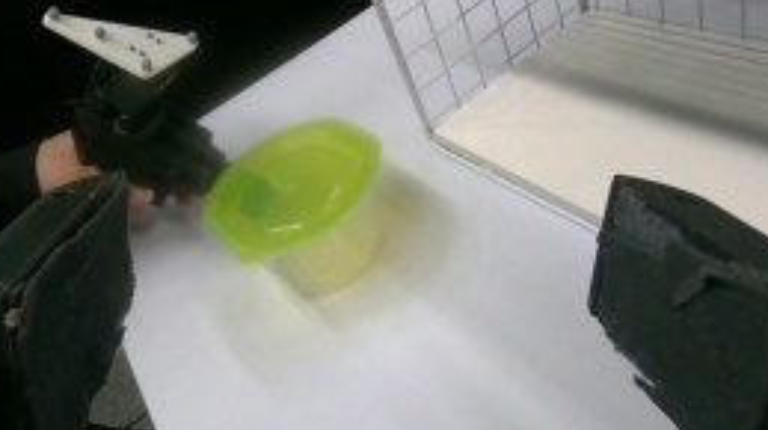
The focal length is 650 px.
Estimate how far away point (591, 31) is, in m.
0.435
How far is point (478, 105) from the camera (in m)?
0.427
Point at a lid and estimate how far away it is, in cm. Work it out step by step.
Pixel: (283, 194)
Endpoints: (230, 248), (354, 124)
Size in pixels = √((354 - 230)² + (248 - 124)²) = 175 px
Actual size ≈ 10.7 cm
Depth = focal length · actual size / size in pixels = 650 · 10.7 / 175 = 39.7 cm
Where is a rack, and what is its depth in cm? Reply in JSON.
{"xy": [650, 16], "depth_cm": 43.4}
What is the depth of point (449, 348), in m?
0.318
